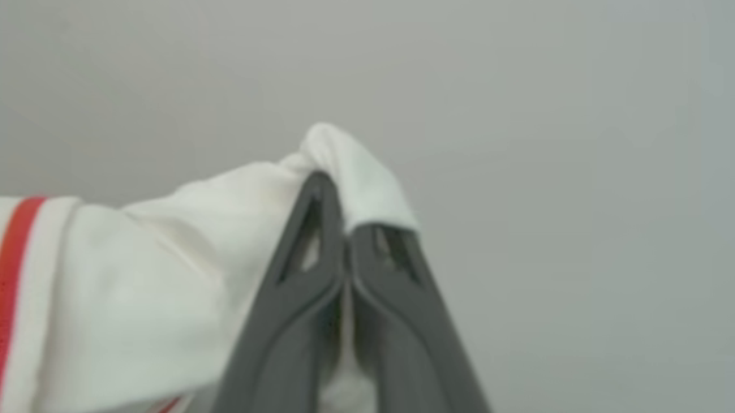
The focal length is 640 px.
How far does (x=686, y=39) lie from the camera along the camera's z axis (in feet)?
1.400

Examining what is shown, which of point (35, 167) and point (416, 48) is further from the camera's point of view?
point (35, 167)

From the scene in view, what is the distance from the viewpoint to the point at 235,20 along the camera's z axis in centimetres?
45.7

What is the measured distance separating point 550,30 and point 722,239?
0.724 ft

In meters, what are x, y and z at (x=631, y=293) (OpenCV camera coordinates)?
(0.217, 0.071, 0.540)

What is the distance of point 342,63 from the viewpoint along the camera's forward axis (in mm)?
463

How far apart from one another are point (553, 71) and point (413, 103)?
0.332 ft

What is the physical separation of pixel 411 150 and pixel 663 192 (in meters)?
0.193

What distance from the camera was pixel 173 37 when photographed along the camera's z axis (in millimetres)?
470

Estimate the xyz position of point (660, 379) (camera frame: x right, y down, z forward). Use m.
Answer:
(0.257, 0.151, 0.583)

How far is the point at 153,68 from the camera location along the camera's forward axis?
48.5cm

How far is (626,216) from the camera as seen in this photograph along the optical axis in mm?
504

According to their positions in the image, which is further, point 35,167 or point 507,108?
point 35,167

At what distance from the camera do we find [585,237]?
51.7 cm

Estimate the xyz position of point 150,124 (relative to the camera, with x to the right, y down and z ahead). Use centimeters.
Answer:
(-17.8, -6.8, 51.2)

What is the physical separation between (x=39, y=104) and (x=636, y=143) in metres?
0.477

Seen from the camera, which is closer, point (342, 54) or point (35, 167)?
point (342, 54)

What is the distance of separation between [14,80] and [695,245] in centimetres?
56.6

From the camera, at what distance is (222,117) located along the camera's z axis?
499mm

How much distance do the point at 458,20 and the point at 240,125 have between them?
18.8 cm

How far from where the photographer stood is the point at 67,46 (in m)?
0.486
